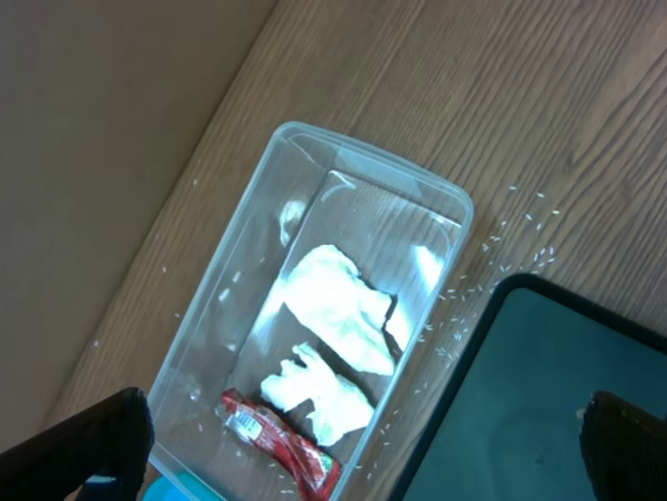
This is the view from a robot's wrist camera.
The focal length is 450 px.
### Compared with the spot at pixel (234, 448), is the spot at pixel (538, 330) closer to the camera? Return a boolean.
true

### Could you tell me how far apart the spot at pixel (621, 479) and the spot at pixel (331, 178) really are? In centimetres, please.
41.6 centimetres

### How far does the camera sit from the spot at pixel (649, 440)? In centimetres, please.
7.0 centimetres

### Which is farther out, the spot at pixel (621, 479) or the spot at pixel (349, 160)?
the spot at pixel (349, 160)

